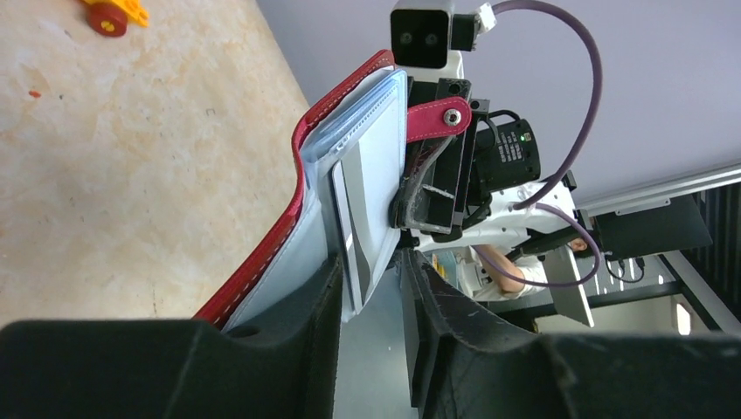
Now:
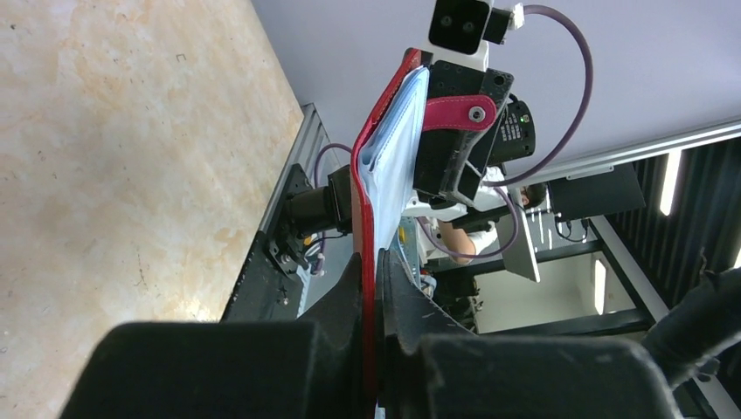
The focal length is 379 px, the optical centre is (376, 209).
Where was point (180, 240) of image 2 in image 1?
[196, 277]
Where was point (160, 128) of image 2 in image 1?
[185, 175]
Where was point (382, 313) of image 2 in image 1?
on the gripper
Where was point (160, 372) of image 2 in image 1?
on the gripper
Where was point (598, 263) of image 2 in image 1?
[679, 307]
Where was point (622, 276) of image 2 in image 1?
[709, 321]
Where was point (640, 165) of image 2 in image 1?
[722, 197]
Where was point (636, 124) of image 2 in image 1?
[689, 153]
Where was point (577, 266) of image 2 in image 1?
[654, 310]
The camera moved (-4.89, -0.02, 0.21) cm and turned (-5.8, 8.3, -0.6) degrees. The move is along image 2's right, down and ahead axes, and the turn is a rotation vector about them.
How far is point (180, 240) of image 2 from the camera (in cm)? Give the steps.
Same point in image 1: (196, 277)
Lens distortion: small
Without the rotation = (196, 277) rotated by (5.8, -8.3, 0.6) degrees = (126, 240)
Parallax in x = 126 - 180 = -54 px
Pixels from centre = 126 - 376 = -250 px
Depth = (focal length * move right - pixels from centre * move ahead) / parallax = (379 * (-4.89) - (-250) * 0.21) / (-54) = (-1853.31 - (-52.5)) / (-54) = -1800.81 / (-54) = 33.3 cm
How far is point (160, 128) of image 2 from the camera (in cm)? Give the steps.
Same point in image 1: (185, 175)
Lens distortion: small
Without the rotation = (185, 175) rotated by (5.8, -8.3, 0.6) degrees = (107, 128)
Parallax in x = 107 - 160 = -53 px
Pixels from centre = 107 - 376 = -269 px
Depth = (focal length * move right - pixels from centre * move ahead) / parallax = (379 * (-4.89) - (-269) * 0.21) / (-53) = (-1853.31 - (-56.49)) / (-53) = -1796.82 / (-53) = 33.9 cm
